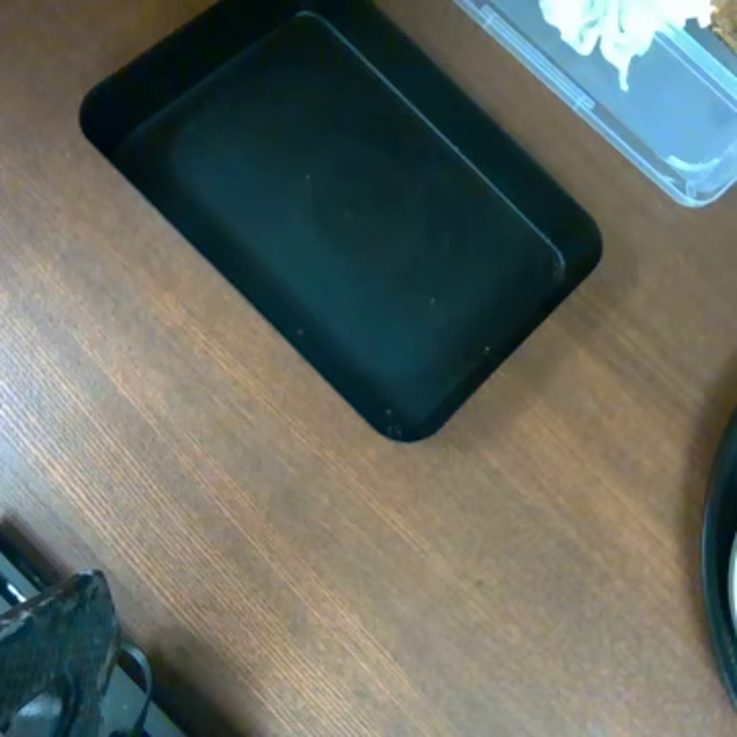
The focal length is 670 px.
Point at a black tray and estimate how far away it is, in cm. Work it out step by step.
Position in the image: (371, 211)
Opposite edges: (238, 286), (447, 77)
Apparent span = sqrt((447 - 238)^2 + (286 - 77)^2) = 296 px
Actual span: about 19.6 cm
Depth = focal length * actual span / apparent span = 670 * 19.6 / 296 = 44.4 cm
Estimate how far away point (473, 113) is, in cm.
44.2
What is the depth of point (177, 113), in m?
0.415
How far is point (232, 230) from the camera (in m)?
0.408
